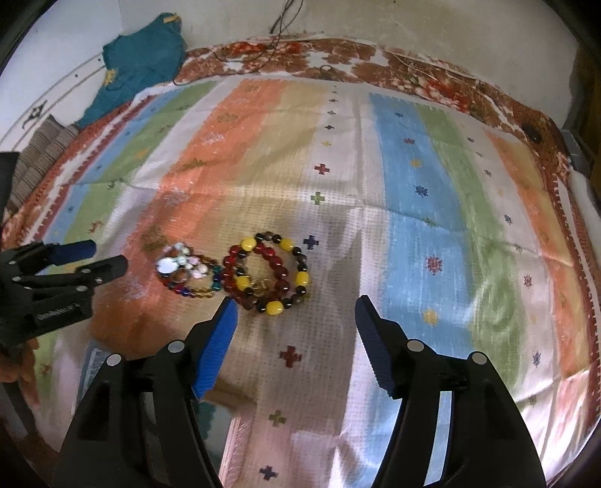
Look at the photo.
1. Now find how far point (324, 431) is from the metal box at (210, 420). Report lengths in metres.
0.091 m
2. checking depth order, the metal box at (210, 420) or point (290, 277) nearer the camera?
the metal box at (210, 420)
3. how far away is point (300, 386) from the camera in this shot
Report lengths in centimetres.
16.8 cm
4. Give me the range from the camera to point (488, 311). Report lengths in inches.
7.7 in
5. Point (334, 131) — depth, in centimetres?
34.4 cm
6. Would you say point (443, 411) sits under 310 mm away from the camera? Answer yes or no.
yes
